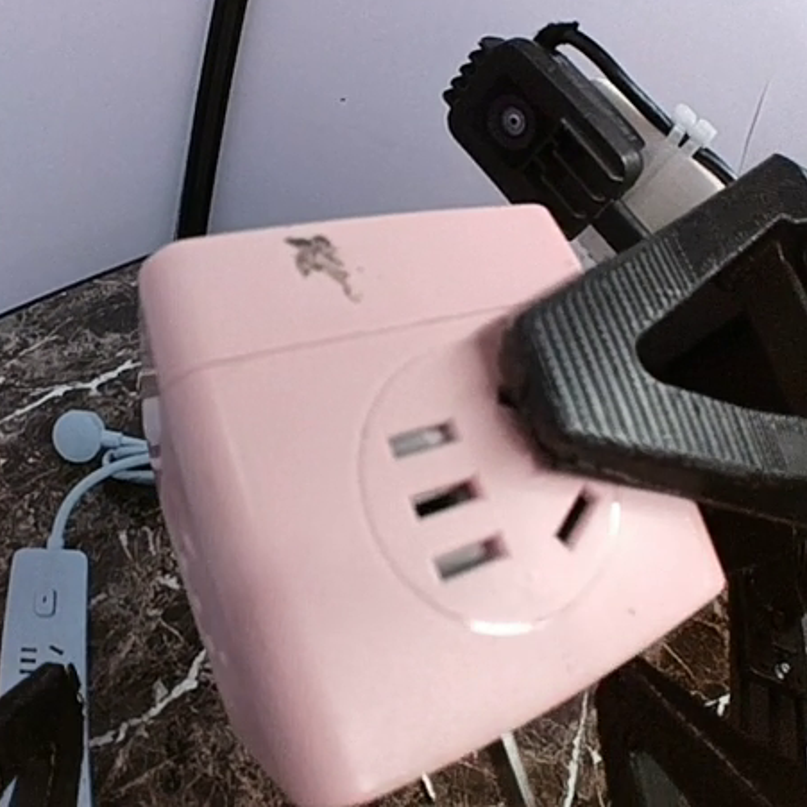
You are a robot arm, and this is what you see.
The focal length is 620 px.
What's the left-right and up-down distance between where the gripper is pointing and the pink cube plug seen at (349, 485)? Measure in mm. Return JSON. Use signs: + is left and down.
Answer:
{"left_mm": 1, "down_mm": -55}
